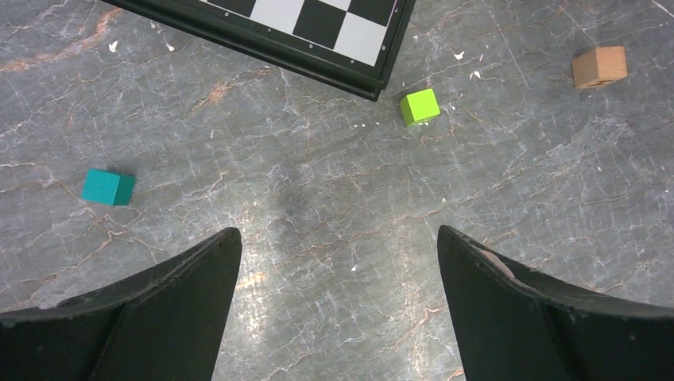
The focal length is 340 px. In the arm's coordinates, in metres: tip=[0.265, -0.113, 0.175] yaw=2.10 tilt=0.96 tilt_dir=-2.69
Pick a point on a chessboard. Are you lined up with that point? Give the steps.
Chessboard: pixel (328, 39)
Spot straight below the gripper: (321, 225)
Gap right in the picture ≈ 0.005 m
Gap up in the picture ≈ 0.153 m
Picture right, in the arm's axes = (cos(yaw), sin(yaw)) = (cos(2.10), sin(2.10)) = (-0.505, 0.863)
Picture up, in the arm's axes = (-sin(yaw), cos(yaw)) = (-0.863, -0.505)
Move = gap right * picture right + gap up * picture up = 0.005 * (-0.505, 0.863) + 0.153 * (-0.863, -0.505) = (-0.135, -0.073) m
Goal = tip + move = (0.265, -0.113) + (-0.135, -0.073) = (0.130, -0.186) m
Distance to move = sqrt((-0.135)^2 + (-0.073)^2) = 0.153 m
Lined up (within 0.02 m)? 0.153 >= 0.02, so no
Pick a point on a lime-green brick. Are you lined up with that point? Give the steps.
Lime-green brick: pixel (420, 107)
Spot straight below the gripper: (321, 225)
Gap right in the picture ≈ 0.086 m
Gap up in the picture ≈ 0.103 m
Picture right, in the arm's axes = (cos(yaw), sin(yaw)) = (cos(2.10), sin(2.10)) = (-0.505, 0.863)
Picture up, in the arm's axes = (-sin(yaw), cos(yaw)) = (-0.863, -0.505)
Move = gap right * picture right + gap up * picture up = 0.086 * (-0.505, 0.863) + 0.103 * (-0.863, -0.505) = (-0.132, 0.022) m
Goal = tip + move = (0.265, -0.113) + (-0.132, 0.022) = (0.133, -0.091) m
Distance to move = sqrt((-0.132)^2 + 0.022^2) = 0.134 m
Lined up (within 0.02 m)? 0.134 >= 0.02, so no
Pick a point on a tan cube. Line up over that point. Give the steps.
Tan cube: pixel (600, 67)
Spot straight below the gripper: (321, 225)
Gap right in the picture ≈ 0.258 m
Gap up in the picture ≈ 0.144 m
Picture right, in the arm's axes = (cos(yaw), sin(yaw)) = (cos(2.10), sin(2.10)) = (-0.505, 0.863)
Picture up, in the arm's axes = (-sin(yaw), cos(yaw)) = (-0.863, -0.505)
Move = gap right * picture right + gap up * picture up = 0.258 * (-0.505, 0.863) + 0.144 * (-0.863, -0.505) = (-0.255, 0.150) m
Goal = tip + move = (0.265, -0.113) + (-0.255, 0.150) = (0.010, 0.037) m
Distance to move = sqrt((-0.255)^2 + 0.150^2) = 0.296 m
Lined up to begin with (within 0.02 m)? 0.296 >= 0.02, so no
